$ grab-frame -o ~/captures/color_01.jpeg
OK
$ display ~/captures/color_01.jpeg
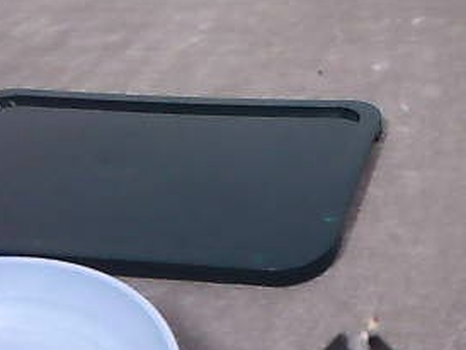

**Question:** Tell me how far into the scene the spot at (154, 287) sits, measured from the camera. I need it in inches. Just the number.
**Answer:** 13.7

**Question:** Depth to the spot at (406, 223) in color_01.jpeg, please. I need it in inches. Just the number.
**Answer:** 14.0

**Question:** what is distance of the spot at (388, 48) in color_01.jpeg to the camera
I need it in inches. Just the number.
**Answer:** 21.0

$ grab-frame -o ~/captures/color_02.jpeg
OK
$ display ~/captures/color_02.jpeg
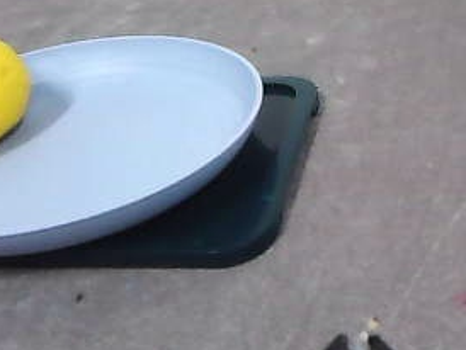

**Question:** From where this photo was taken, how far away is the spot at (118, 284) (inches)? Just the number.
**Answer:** 13.3

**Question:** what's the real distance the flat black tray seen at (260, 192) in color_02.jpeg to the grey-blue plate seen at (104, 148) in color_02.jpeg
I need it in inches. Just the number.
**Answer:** 3.9

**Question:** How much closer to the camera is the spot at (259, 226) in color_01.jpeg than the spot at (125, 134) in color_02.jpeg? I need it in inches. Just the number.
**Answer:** 2.4

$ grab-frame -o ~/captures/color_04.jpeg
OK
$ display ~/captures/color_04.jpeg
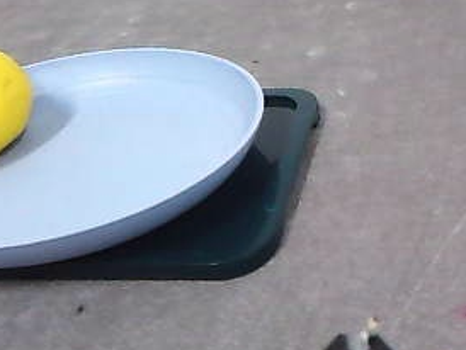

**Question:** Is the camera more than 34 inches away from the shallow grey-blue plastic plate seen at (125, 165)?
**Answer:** no

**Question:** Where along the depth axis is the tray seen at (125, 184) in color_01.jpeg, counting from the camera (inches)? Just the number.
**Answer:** 16.3

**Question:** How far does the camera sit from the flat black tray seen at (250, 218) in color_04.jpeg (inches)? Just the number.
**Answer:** 14.0

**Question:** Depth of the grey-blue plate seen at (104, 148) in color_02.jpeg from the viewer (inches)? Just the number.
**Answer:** 16.4

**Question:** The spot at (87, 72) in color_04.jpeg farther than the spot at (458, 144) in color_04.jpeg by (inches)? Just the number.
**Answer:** 3.6

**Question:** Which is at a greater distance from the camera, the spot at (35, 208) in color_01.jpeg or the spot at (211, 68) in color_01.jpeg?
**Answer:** spot at (211, 68) in color_01.jpeg

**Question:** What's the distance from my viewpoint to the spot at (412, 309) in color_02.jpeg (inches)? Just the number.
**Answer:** 11.4

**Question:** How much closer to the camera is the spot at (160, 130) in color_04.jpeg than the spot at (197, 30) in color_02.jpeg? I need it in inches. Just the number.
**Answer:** 4.9

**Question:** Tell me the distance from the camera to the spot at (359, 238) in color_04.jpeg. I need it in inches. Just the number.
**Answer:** 13.3

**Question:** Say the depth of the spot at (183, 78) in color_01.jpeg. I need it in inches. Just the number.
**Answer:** 21.0

